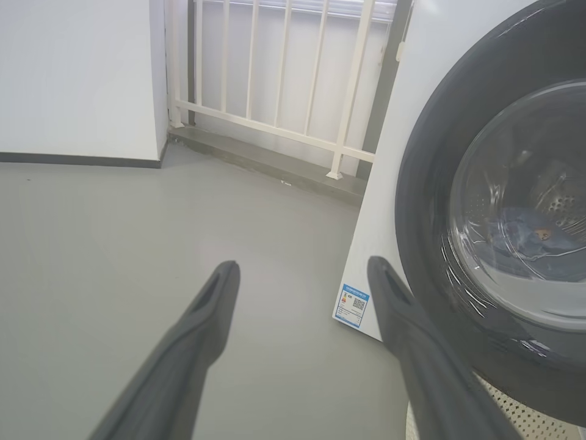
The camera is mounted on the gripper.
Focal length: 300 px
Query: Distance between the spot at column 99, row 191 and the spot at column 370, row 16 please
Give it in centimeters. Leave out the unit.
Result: 130.6
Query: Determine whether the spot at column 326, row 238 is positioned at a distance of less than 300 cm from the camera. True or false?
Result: True
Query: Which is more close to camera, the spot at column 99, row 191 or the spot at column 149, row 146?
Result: spot at column 99, row 191
